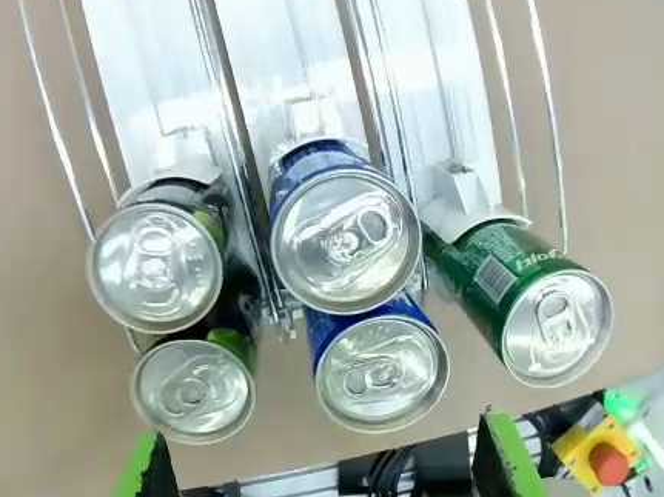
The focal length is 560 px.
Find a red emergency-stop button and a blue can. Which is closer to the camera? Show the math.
Red emergency-stop button: at (612, 468), depth ~ 46.3 cm
Blue can: at (379, 360), depth ~ 20.3 cm
Depths: 20.3 < 46.3
Answer: blue can
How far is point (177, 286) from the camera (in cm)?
21.0
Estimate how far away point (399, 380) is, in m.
0.21
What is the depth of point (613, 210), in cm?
33.0
